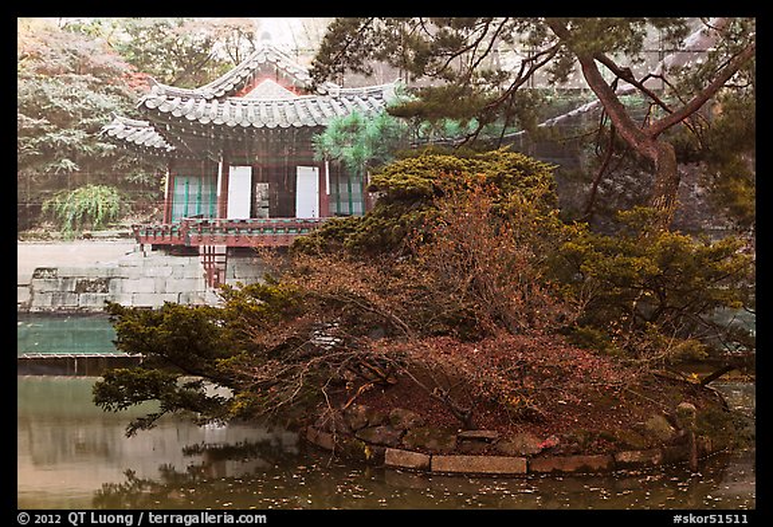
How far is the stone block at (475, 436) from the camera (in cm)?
703.1
